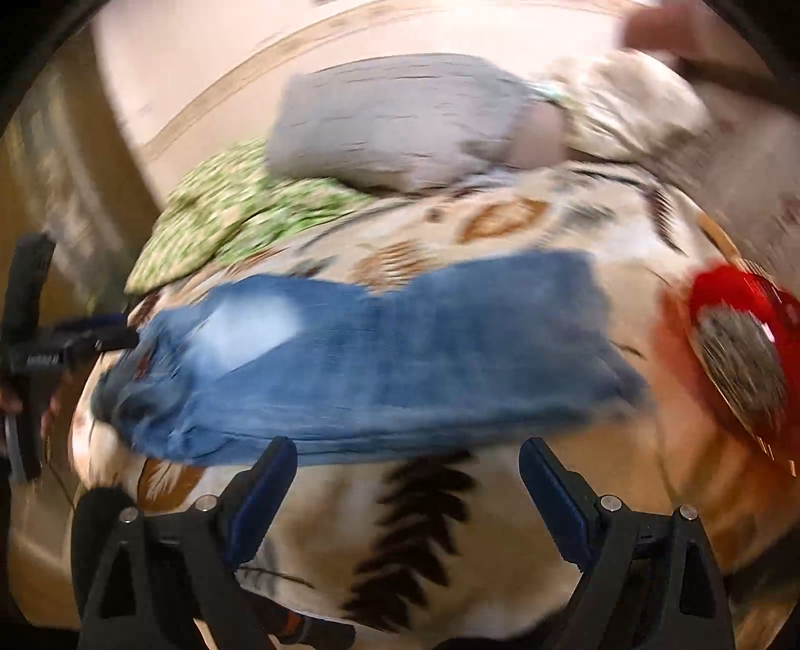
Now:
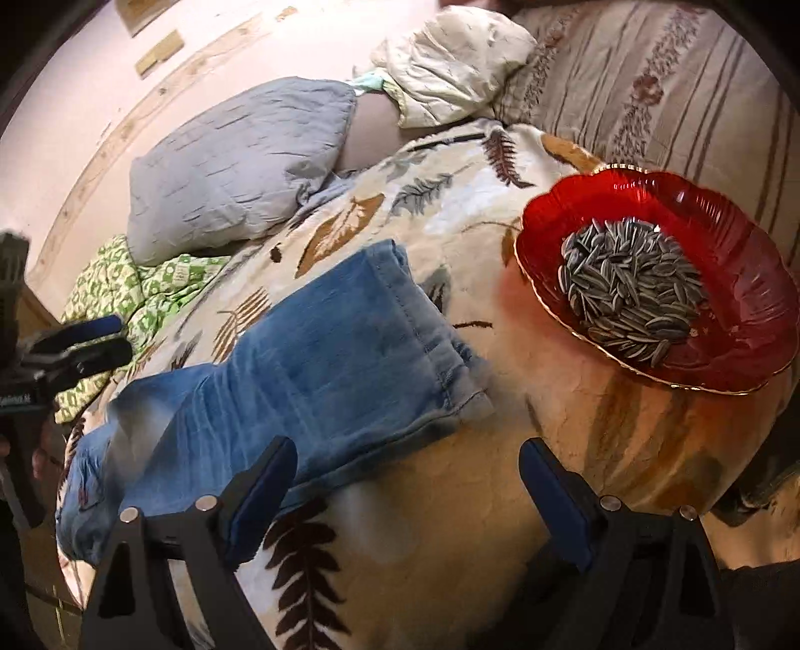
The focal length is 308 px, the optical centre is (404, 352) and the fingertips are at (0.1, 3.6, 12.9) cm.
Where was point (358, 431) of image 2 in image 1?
[513, 400]
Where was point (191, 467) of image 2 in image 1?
[321, 379]
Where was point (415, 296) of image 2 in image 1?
[602, 307]
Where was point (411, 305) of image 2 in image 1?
[598, 312]
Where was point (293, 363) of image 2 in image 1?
[475, 322]
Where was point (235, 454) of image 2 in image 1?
[382, 383]
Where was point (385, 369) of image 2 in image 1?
[561, 356]
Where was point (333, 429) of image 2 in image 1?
[494, 390]
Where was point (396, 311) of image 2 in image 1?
[585, 316]
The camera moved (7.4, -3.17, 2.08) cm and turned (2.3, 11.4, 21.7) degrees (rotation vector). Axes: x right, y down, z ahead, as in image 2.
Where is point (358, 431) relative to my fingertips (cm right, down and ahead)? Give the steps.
Match in image 1: (513, 400)
Lens distortion: too large to triangulate
Depth by eye ≈ 16.6 cm
Right of the camera ≈ -2.6 cm
Down from the camera ≈ 4.4 cm
From the fingertips = (right, down, depth) − fingertips = (-2.6, 4.4, 16.6) − (0.1, 3.6, 12.9) = (-2.7, 0.8, 3.7) cm
Between the fingers? no
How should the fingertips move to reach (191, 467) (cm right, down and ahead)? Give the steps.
Match in image 1: (321, 379)
Lens distortion: too large to triangulate
Depth by eye ≈ 17.8 cm
Right of the camera ≈ -16.0 cm
Down from the camera ≈ 8.7 cm
From the fingertips = (right, down, depth) − fingertips = (-16.0, 8.7, 17.8) − (0.1, 3.6, 12.9) = (-16.1, 5.1, 4.9) cm
Between the fingers? no
